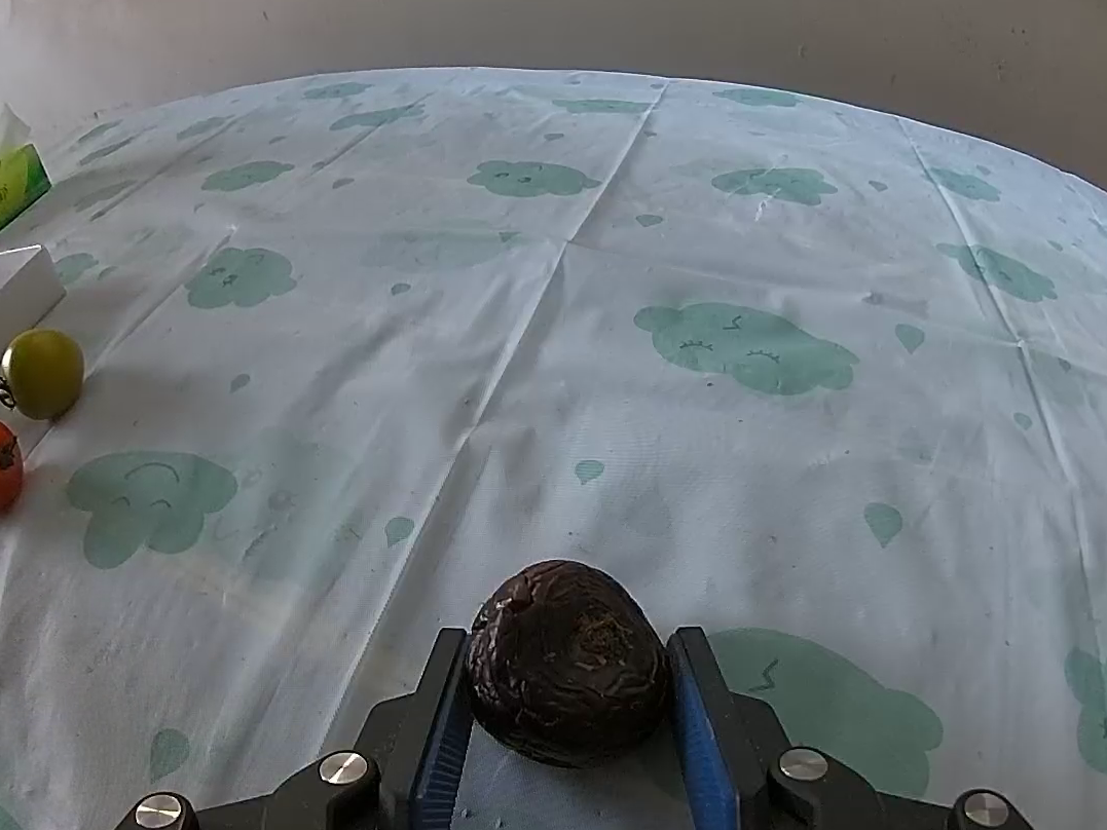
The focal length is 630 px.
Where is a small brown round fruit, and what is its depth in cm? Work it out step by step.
Position in the image: (567, 667)
Edges: (504, 583), (619, 755)
Apparent size = sqrt((619 - 504)**2 + (755 - 583)**2) = 207 px
Physical size ~ 3.7 cm
Depth = focal length * physical size / apparent size = 630 * 3.7 / 207 = 11.3 cm
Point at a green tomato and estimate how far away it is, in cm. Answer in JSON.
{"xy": [42, 365], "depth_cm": 16.7}
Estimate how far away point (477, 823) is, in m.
0.106
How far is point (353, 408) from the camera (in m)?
0.177
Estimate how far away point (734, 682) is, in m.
0.123
